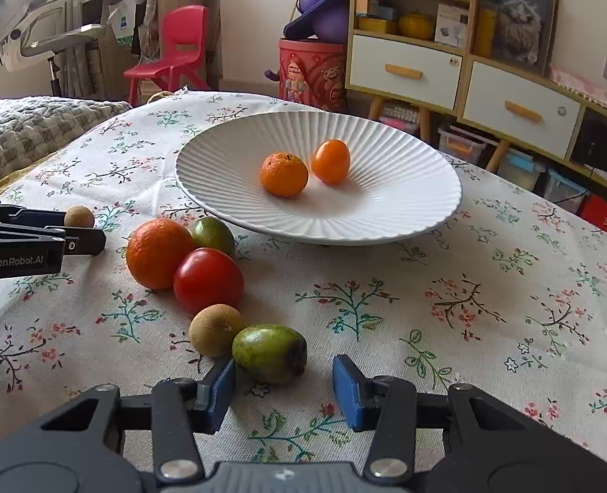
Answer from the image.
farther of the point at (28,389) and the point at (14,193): the point at (14,193)
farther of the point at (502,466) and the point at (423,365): the point at (423,365)
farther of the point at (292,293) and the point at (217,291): the point at (292,293)
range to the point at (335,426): 140 millimetres
